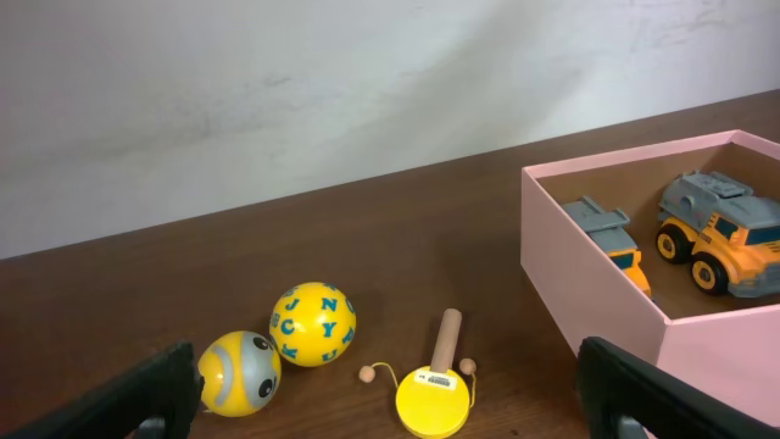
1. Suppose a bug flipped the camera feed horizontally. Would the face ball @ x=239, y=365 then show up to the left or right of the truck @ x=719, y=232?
right
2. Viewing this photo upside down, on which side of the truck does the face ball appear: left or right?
right
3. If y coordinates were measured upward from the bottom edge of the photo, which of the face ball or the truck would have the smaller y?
the face ball
